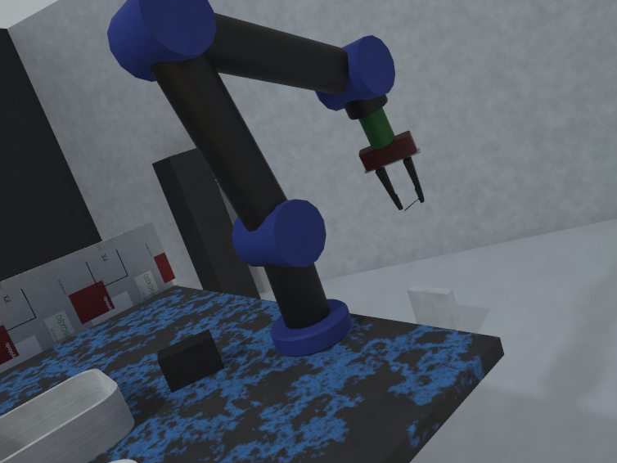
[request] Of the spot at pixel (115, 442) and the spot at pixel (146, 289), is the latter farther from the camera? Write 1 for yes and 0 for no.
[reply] 1
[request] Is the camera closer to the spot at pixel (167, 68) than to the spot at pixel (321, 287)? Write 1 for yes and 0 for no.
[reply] 1
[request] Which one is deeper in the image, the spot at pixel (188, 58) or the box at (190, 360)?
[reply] The box at (190, 360)
